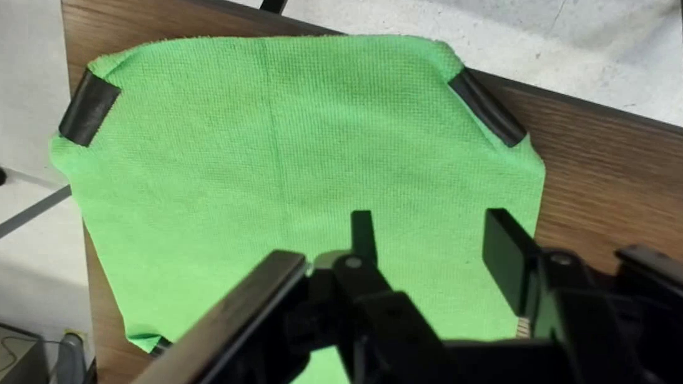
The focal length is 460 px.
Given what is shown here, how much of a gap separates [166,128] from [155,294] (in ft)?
0.474

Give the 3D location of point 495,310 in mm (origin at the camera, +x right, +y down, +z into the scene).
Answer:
(103, 79, 302)

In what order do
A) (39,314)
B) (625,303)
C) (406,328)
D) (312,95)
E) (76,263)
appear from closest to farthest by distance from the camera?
(406,328)
(625,303)
(312,95)
(76,263)
(39,314)

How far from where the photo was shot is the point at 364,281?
0.115m

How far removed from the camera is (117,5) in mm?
247

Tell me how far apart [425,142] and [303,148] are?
7.1 cm

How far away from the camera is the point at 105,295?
1.219 feet

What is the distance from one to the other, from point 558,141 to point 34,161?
1.406 m

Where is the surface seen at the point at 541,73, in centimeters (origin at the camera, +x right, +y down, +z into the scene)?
(39.2, -23.2, 88.4)

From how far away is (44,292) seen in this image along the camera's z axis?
158.4 cm

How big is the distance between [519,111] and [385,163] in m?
0.077

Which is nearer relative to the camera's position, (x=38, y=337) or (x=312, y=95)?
(x=312, y=95)

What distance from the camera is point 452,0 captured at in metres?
0.851

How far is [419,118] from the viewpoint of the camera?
246 millimetres

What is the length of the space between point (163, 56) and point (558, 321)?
0.235 meters

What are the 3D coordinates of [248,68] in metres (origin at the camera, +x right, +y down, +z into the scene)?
(-0.050, -0.067, 0.249)

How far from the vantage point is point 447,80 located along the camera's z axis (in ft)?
0.752

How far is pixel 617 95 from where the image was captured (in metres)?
0.874

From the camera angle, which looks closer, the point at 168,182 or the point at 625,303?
the point at 625,303

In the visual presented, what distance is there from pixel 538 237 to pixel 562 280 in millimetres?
168

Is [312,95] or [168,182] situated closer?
[312,95]

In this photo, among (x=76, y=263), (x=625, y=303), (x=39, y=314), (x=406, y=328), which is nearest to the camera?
(x=406, y=328)

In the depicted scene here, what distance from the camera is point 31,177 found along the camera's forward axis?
1.308 m
